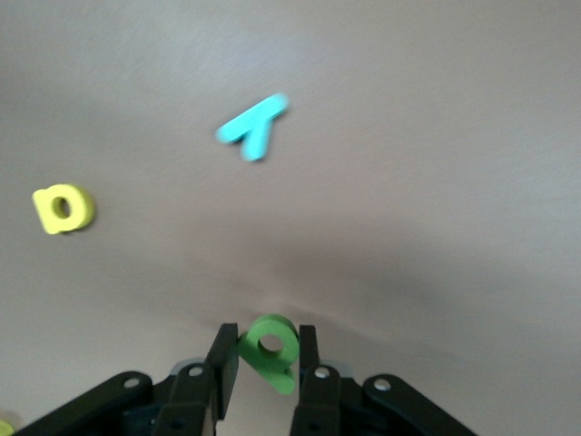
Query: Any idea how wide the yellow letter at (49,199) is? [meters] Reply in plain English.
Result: The physical width of the yellow letter at (49,199) comes out to 0.027m.
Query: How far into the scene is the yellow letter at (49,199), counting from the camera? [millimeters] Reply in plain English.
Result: The camera is separated from the yellow letter at (49,199) by 179mm.
